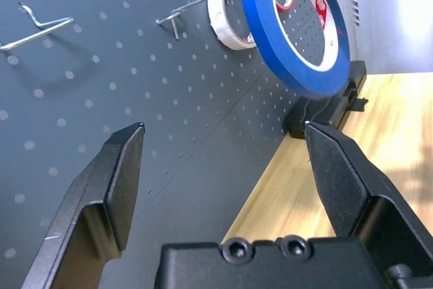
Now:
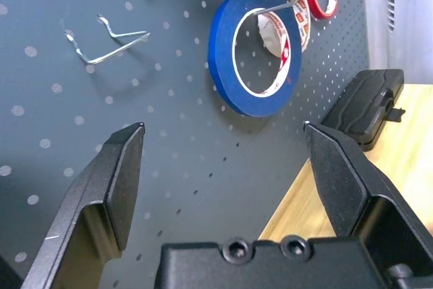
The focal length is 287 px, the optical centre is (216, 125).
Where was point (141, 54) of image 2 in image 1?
[74, 45]
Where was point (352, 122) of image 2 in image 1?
[316, 113]
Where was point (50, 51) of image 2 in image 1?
out of view
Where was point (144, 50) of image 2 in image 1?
[78, 41]
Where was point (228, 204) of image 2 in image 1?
[188, 201]
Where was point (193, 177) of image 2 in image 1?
[145, 174]
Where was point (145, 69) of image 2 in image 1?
[81, 61]
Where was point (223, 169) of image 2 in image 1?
[179, 165]
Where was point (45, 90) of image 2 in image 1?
out of view
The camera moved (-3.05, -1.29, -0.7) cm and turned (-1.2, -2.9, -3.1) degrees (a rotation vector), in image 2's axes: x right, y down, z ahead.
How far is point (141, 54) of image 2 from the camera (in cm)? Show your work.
In image 1: (74, 45)
Lens distortion: small
Without the rotation = (74, 45) rotated by (1.2, 2.9, 3.1) degrees = (95, 33)
Parallax in x = 95 − 141 = -46 px
Pixels from centre = 95 − 216 = -121 px
Depth = (focal length × move right − pixels from centre × move ahead) / parallax = (287 × (-3.05) − (-121) × (-0.7)) / (-46) = (-875.35 − 84.7) / (-46) = -960.05 / (-46) = 20.9 cm
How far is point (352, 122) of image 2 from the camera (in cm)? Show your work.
In image 1: (316, 113)
Lens distortion: small
Without the rotation = (316, 113) rotated by (1.2, 2.9, 3.1) degrees = (333, 113)
Parallax in x = 333 − 352 = -19 px
Pixels from centre = 333 − 216 = 117 px
Depth = (focal length × move right − pixels from centre × move ahead) / parallax = (287 × (-3.05) − 117 × (-0.7)) / (-19) = (-875.35 − (-81.9)) / (-19) = -793.45 / (-19) = 41.8 cm
